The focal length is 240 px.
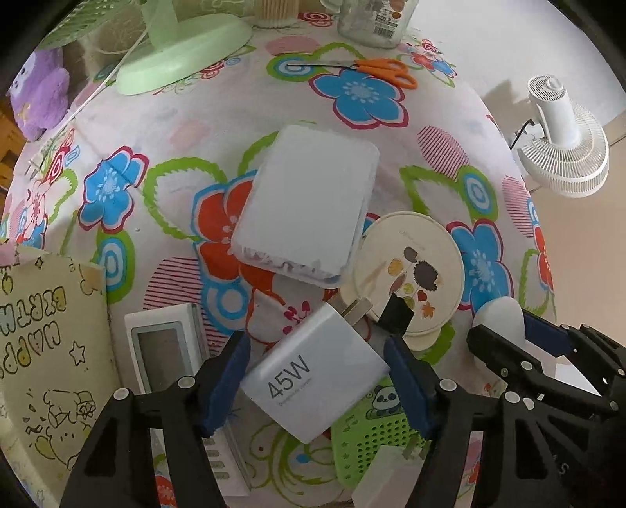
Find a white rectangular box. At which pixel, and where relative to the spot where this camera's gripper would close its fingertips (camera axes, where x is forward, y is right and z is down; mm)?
[308, 203], offset (-21, -3, -67)

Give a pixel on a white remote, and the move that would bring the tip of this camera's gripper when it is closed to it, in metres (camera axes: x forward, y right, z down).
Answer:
(164,351), offset (-0.030, -0.077, 0.006)

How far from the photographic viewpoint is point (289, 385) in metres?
0.095

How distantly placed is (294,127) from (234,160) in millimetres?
48

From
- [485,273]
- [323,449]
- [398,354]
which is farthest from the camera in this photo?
[485,273]

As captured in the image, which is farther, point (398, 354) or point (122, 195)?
point (122, 195)

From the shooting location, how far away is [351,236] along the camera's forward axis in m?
0.109

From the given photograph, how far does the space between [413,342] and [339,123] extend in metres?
0.156

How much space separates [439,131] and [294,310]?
19.0 cm

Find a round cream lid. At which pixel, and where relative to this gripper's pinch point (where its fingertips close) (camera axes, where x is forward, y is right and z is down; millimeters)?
[411, 273], offset (-1, 55, -34)

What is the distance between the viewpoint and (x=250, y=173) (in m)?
0.138

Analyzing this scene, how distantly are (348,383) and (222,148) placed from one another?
0.160m

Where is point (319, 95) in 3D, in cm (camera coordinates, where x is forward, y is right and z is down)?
(15.4, 0.4, -14.2)

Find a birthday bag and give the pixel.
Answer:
[42,351]

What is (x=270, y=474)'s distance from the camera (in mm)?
112

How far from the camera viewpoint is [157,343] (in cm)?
10.1

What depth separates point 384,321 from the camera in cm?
12.5

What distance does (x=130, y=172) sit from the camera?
0.424 feet

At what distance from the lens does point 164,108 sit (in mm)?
141

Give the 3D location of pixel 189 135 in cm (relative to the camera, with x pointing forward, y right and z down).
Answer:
(13.9, -9.3, -10.2)

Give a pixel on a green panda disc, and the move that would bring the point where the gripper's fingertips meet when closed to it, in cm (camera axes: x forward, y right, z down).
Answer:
(375, 434), offset (-1.5, 3.6, 6.1)

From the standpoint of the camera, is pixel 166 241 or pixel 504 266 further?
pixel 504 266

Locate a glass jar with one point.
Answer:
(372, 19)
